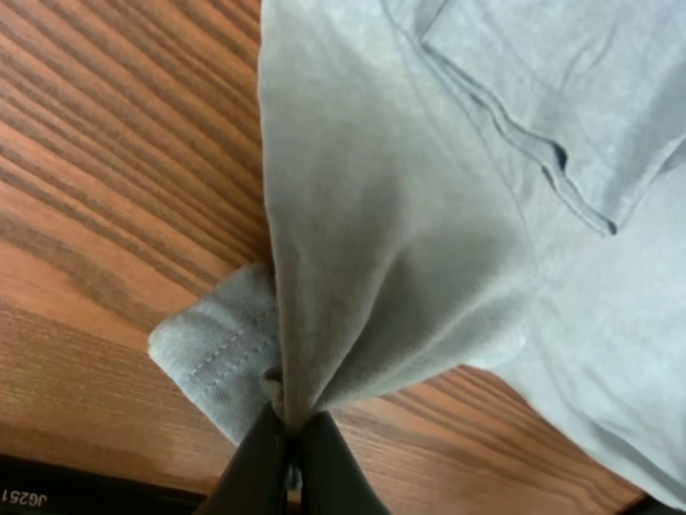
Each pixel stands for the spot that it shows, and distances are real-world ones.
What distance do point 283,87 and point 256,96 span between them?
1.0 centimetres

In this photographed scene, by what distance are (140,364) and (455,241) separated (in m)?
0.158

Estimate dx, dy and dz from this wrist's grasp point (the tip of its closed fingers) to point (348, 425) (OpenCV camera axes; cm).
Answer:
(1.3, 6.8, 18.7)

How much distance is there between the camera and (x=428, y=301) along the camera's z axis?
23.2 cm

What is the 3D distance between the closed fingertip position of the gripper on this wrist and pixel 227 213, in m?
0.109

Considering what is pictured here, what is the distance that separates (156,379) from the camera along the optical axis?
21.3 cm

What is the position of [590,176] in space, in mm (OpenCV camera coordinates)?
(121, -40, 239)

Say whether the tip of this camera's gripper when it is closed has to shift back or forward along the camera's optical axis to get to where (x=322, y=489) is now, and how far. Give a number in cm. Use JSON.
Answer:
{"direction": "back", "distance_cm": 3.4}

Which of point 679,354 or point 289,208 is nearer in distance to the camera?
point 289,208

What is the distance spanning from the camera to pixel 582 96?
0.215 metres

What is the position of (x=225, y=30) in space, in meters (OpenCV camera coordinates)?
(-0.039, -0.075, 0.151)

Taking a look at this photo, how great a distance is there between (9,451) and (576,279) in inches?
12.25

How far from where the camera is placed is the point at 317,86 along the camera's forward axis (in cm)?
17.2

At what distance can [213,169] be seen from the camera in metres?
0.173

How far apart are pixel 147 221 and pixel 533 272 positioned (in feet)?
0.653

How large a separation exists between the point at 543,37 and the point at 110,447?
27.4 centimetres

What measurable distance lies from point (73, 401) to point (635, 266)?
0.314 metres

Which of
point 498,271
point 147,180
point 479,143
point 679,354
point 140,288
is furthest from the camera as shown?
point 679,354

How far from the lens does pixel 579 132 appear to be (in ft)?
0.734

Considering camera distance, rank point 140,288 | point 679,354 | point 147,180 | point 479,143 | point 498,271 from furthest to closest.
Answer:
point 679,354
point 498,271
point 479,143
point 140,288
point 147,180

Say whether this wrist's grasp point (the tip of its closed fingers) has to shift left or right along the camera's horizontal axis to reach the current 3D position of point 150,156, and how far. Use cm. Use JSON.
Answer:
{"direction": "left", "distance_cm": 5.9}

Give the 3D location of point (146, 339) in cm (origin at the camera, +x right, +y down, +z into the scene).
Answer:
(-8.8, 3.7, 20.0)

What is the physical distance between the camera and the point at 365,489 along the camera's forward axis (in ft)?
0.200

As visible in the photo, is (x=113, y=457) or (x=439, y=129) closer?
(x=439, y=129)

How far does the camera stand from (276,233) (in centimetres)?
18.5

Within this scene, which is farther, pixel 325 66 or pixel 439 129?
pixel 439 129

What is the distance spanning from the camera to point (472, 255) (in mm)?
233
